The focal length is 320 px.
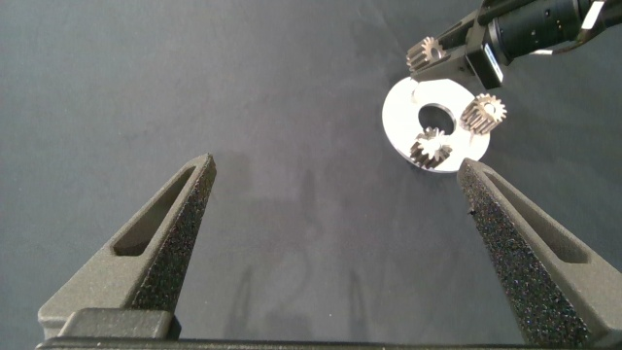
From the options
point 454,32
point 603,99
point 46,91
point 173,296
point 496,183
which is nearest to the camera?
point 173,296

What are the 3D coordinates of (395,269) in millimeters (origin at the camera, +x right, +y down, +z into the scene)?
(87, 98, 325)

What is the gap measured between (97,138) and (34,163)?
63 mm

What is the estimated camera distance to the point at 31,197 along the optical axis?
310mm

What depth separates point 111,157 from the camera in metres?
0.34

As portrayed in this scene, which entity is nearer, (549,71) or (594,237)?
(594,237)

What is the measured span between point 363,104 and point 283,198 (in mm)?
161

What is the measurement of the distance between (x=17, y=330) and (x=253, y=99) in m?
0.31

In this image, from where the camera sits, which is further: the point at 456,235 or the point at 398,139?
the point at 398,139

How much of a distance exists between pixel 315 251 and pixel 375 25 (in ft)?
1.09

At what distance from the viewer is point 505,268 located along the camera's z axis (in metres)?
0.09

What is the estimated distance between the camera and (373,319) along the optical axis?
1.000 ft

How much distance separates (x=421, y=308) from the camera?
313mm

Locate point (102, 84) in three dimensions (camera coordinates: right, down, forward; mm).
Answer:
(-244, -107, 367)

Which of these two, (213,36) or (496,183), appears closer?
(496,183)

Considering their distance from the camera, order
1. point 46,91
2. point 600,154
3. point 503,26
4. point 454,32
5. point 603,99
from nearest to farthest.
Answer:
point 503,26 < point 454,32 < point 46,91 < point 600,154 < point 603,99

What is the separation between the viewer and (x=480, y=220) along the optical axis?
0.11 meters

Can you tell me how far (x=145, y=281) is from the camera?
7.1cm

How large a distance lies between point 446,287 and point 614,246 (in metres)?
0.22

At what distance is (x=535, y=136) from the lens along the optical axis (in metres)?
0.41

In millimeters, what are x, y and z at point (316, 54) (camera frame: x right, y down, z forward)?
(8, -160, 420)

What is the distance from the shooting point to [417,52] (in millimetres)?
343

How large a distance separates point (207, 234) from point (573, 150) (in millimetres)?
469
